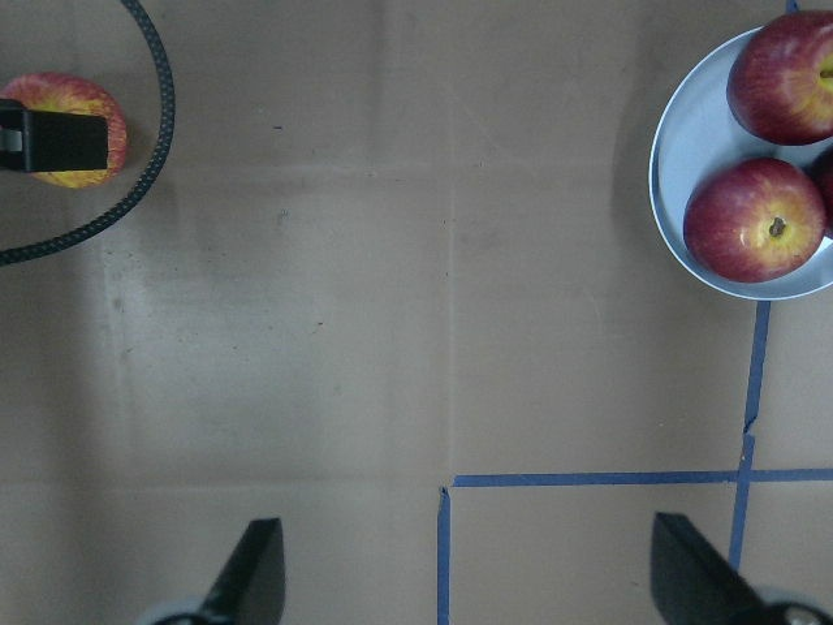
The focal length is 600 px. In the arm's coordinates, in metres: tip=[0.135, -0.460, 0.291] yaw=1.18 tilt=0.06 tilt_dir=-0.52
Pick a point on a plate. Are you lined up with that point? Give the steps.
Plate: pixel (698, 139)
Going straight down, the gripper lands at: (439, 332)
Offset right in the picture ≈ 0.179 m
Offset up in the picture ≈ 0.134 m
Picture right, in the arm's axes = (cos(yaw), sin(yaw)) = (cos(1.18), sin(1.18)) = (0.381, 0.925)
Picture up, in the arm's axes = (-sin(yaw), cos(yaw)) = (-0.925, 0.381)
Move = offset right × picture right + offset up × picture up = 0.179 × (0.381, 0.925) + 0.134 × (-0.925, 0.381) = (-0.056, 0.217) m
New position = tip + move = (0.135, -0.460) + (-0.056, 0.217) = (0.079, -0.243) m
Length of the move = √((-0.056)² + 0.217²) = 0.224 m
Lined up (within 0.02 m)? 0.224 ≥ 0.02, so no
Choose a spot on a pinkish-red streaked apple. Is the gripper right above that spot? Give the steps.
Pinkish-red streaked apple: pixel (778, 91)
Going straight down, the gripper lands at: (439, 332)
Offset right in the picture ≈ 0.198 m
Offset up in the picture ≈ 0.154 m
Picture right, in the arm's axes = (cos(yaw), sin(yaw)) = (cos(1.18), sin(1.18)) = (0.381, 0.925)
Picture up, in the arm's axes = (-sin(yaw), cos(yaw)) = (-0.925, 0.381)
Move = offset right × picture right + offset up × picture up = 0.198 × (0.381, 0.925) + 0.154 × (-0.925, 0.381) = (-0.067, 0.242) m
New position = tip + move = (0.135, -0.460) + (-0.067, 0.242) = (0.068, -0.218) m
Length of the move = √((-0.067)² + 0.242²) = 0.251 m
Lined up (within 0.02 m)? 0.251 ≥ 0.02, so no
